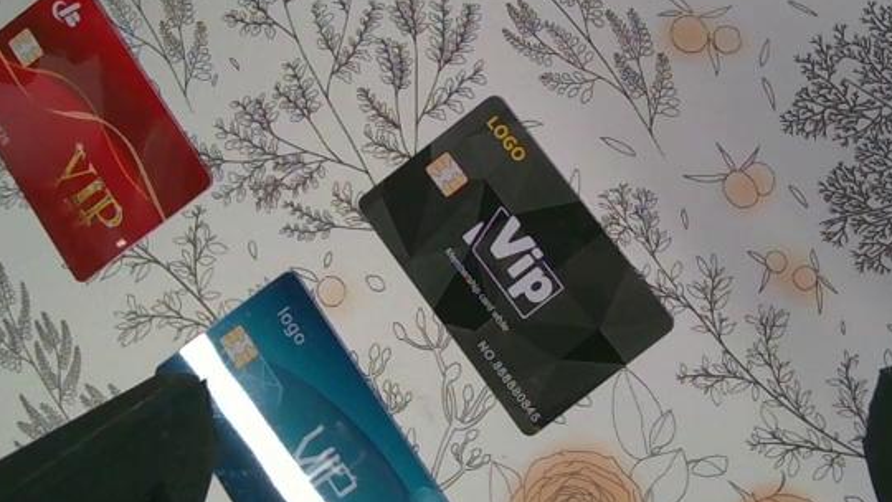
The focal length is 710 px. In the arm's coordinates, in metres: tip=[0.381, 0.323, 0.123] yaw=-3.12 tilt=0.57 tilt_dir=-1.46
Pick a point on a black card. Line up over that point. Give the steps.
Black card: at (550, 311)
Spot straight below the gripper: (574, 323)
Error right in the image: about -0.007 m
Error up in the image: about 0.004 m
Image right, in the arm's axes = (cos(yaw), sin(yaw)) = (cos(-3.12), sin(-3.12)) = (-1.000, -0.022)
Image up, in the arm's axes = (-sin(yaw), cos(yaw)) = (0.022, -1.000)
Move = error right * image right + error up * image up = -0.007 * (-1.000, -0.022) + 0.004 * (0.022, -1.000) = (0.007, -0.004) m
Goal = tip + move = (0.381, 0.323) + (0.007, -0.004) = (0.388, 0.319) m
Length of the move = sqrt(0.007^2 + (-0.004)^2) = 0.008 m
Already lined up (within 0.02 m)? 0.008 < 0.02, so yes
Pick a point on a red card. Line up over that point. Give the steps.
Red card: at (103, 162)
Spot straight below the gripper: (574, 323)
Error right in the image: about -0.148 m
Error up in the image: about 0.049 m
Image right, in the arm's axes = (cos(yaw), sin(yaw)) = (cos(-3.12), sin(-3.12)) = (-1.000, -0.022)
Image up, in the arm's axes = (-sin(yaw), cos(yaw)) = (0.022, -1.000)
Move = error right * image right + error up * image up = -0.148 * (-1.000, -0.022) + 0.049 * (0.022, -1.000) = (0.149, -0.046) m
Goal = tip + move = (0.381, 0.323) + (0.149, -0.046) = (0.530, 0.277) m
Length of the move = sqrt(0.149^2 + (-0.046)^2) = 0.156 m
Already lined up (within 0.02 m)? 0.156 >= 0.02, so no
